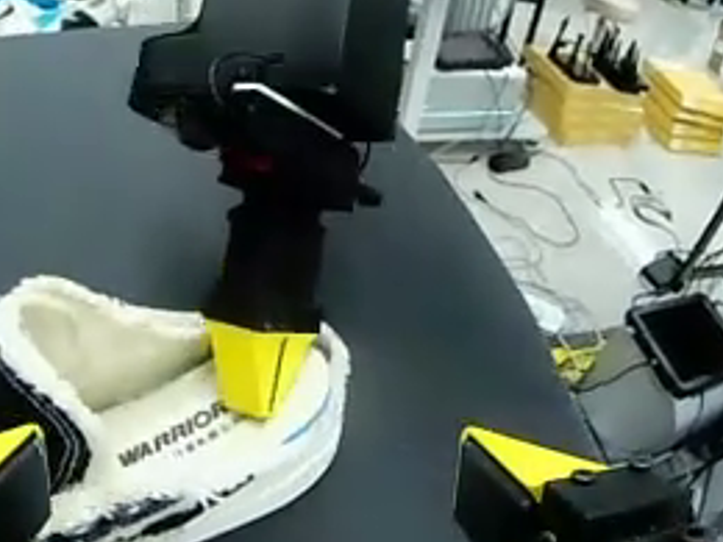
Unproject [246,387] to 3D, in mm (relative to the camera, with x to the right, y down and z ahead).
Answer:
(-42, 43, 211)

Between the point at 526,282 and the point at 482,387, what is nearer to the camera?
the point at 482,387

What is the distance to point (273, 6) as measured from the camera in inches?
7.66

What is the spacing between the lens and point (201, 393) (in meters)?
0.22

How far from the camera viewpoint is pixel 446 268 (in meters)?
0.37

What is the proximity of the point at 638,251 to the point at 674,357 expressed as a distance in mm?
937

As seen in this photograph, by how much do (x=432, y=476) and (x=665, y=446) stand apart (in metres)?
0.91

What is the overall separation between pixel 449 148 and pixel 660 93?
1.22 meters

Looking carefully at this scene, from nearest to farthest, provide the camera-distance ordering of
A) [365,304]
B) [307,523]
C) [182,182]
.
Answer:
1. [307,523]
2. [365,304]
3. [182,182]

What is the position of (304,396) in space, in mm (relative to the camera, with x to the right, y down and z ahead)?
(-22, 50, 230)

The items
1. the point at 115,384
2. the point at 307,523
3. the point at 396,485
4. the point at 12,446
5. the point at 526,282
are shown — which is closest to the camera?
the point at 12,446

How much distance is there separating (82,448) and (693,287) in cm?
192.2

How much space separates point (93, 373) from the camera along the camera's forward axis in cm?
19.1

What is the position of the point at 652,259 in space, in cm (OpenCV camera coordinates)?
(96.7, -2.2, 177.8)

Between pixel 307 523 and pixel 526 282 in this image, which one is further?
pixel 526 282

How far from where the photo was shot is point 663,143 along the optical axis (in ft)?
7.71

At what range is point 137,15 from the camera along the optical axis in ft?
3.89

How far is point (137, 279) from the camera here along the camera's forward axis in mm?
314

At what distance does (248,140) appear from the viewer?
18.4cm

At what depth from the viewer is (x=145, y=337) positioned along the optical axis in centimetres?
20.5

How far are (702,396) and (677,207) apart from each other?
136.3 centimetres

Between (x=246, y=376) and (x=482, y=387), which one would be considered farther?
(x=482, y=387)

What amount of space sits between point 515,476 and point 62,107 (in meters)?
0.46
